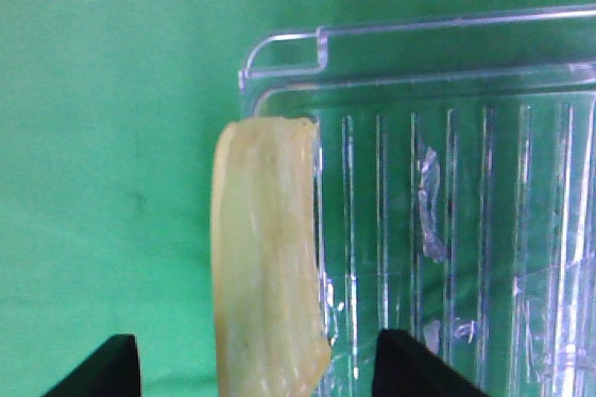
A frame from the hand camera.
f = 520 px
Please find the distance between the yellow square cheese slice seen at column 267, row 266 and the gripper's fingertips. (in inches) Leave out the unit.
1.1
